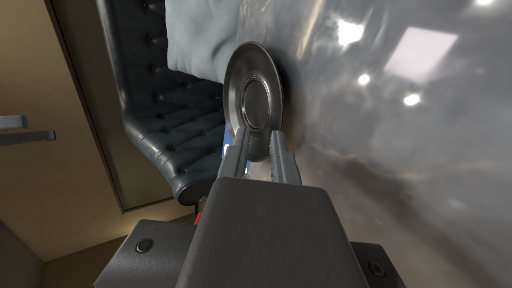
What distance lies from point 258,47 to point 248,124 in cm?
10.8

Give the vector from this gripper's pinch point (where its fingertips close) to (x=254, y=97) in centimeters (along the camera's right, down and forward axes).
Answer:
(-0.6, -5.9, 9.2)

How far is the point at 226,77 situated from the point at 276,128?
0.14m

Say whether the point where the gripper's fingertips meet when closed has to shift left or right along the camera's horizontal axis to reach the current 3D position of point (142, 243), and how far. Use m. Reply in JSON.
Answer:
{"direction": "left", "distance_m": 0.036}

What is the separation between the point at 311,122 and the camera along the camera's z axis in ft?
0.62

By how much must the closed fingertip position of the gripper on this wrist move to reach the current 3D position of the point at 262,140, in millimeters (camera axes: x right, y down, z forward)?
(5, 1, 85)

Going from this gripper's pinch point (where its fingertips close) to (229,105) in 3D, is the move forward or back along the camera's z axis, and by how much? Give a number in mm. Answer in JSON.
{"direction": "forward", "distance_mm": 143}

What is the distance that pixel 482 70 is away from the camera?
9.2 centimetres

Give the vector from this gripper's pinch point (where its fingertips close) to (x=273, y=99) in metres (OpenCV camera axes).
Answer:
(0.017, -0.047, 0.053)

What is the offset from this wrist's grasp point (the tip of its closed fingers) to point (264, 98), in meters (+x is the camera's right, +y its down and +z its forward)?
(0.007, -0.052, 0.072)

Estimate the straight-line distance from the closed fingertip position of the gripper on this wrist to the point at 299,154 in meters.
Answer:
0.06

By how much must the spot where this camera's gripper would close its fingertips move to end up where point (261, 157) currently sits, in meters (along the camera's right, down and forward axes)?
(0.003, 0.024, 0.073)

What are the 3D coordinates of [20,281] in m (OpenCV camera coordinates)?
(-3.392, 1.981, 2.696)

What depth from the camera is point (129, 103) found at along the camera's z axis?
1043 mm

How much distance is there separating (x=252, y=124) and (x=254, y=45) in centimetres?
10.4

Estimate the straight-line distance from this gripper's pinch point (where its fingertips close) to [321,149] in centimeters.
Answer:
6.3

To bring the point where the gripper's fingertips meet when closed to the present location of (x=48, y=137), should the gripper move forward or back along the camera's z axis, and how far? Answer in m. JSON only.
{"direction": "forward", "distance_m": 0.156}

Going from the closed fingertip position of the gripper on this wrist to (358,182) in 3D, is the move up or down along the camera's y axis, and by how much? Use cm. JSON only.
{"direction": "down", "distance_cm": 3.8}

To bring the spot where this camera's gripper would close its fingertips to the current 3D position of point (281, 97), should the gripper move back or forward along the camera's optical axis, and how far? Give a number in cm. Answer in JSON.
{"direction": "forward", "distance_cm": 1.9}

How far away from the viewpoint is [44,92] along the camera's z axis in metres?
2.02
